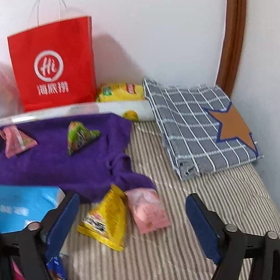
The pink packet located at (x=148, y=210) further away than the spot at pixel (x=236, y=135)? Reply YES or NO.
NO
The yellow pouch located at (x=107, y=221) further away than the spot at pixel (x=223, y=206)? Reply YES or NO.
NO
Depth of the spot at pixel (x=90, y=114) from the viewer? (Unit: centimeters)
36.5 centimeters.
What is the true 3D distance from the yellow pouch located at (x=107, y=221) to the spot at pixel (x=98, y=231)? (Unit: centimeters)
My estimate is 2.4 centimeters.
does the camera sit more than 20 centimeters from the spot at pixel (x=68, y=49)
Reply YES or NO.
YES
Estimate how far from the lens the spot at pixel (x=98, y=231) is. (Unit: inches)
Maybe 7.0 inches.
